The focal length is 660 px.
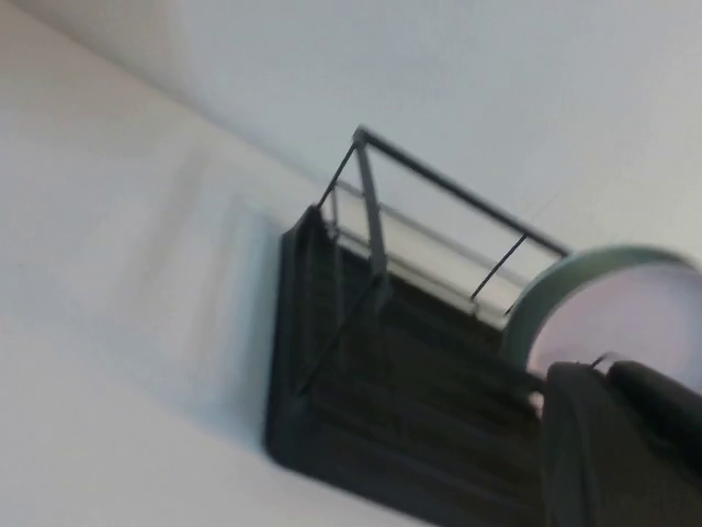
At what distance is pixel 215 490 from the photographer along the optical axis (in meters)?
0.37

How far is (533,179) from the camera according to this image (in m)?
0.79

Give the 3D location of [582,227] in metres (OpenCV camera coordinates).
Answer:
(0.295, -0.055, 0.825)

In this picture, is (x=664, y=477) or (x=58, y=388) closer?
(x=664, y=477)

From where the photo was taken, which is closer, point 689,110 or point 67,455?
point 67,455

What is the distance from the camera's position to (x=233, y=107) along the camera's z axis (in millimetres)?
743

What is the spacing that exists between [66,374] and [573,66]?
583mm

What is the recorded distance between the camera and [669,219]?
81.8 centimetres

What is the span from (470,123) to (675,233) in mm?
305

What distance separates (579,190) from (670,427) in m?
0.75

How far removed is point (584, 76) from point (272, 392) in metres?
0.50

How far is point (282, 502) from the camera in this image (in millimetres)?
384

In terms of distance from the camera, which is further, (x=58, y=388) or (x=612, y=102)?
(x=612, y=102)

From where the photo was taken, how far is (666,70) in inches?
27.78

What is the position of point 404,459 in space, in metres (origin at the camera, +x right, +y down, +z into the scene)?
(0.038, 0.117, 0.417)

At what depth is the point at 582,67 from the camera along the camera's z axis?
70.6 cm

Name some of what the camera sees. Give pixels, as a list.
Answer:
- pink plate (636, 318)

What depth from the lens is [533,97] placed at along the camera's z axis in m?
0.72
